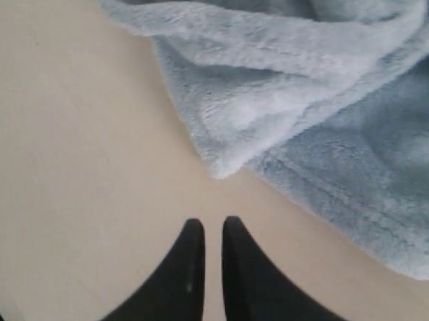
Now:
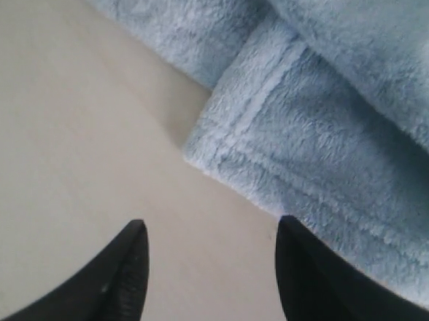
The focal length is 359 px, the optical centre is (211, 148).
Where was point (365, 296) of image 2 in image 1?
on the gripper
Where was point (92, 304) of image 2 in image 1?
on the gripper
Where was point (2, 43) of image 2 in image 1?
[122, 115]
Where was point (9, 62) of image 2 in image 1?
[128, 126]
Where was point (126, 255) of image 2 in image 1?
on the gripper
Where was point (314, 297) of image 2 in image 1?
on the gripper
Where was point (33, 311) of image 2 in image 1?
on the gripper
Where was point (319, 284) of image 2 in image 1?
on the gripper
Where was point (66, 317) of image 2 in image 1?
on the gripper
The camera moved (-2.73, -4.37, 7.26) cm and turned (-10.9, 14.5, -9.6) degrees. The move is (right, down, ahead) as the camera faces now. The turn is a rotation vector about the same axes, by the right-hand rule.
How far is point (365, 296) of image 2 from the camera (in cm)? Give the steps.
Match in image 1: it moves with the camera, so can't triangulate
Estimated depth ≈ 7.4 cm
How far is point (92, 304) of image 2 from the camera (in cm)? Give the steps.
Match in image 1: it moves with the camera, so can't triangulate
Estimated depth ≈ 7.3 cm
